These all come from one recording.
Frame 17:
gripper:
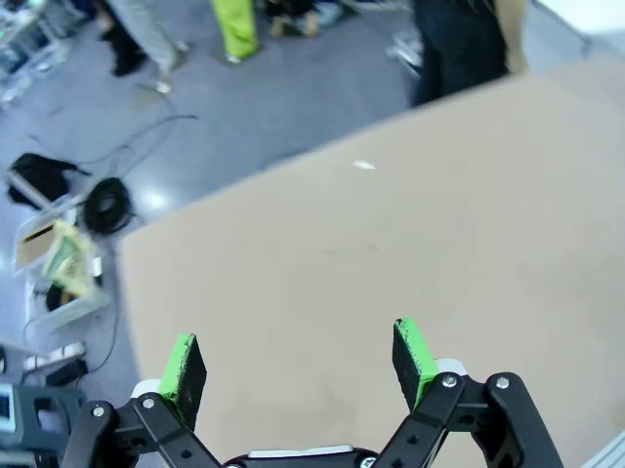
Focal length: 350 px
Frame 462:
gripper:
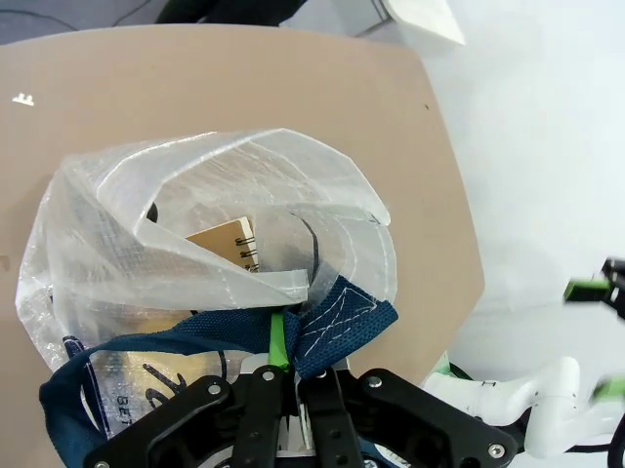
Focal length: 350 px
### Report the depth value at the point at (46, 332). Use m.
0.22

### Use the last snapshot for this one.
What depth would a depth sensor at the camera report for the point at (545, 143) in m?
0.99

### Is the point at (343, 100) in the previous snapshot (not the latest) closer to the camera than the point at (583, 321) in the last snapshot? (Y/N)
N

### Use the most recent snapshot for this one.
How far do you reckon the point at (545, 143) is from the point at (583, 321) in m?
0.69

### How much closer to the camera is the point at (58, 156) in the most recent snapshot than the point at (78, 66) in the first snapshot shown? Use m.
2.51

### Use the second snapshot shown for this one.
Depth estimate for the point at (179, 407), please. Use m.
0.09

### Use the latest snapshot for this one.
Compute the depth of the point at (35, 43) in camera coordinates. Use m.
0.22

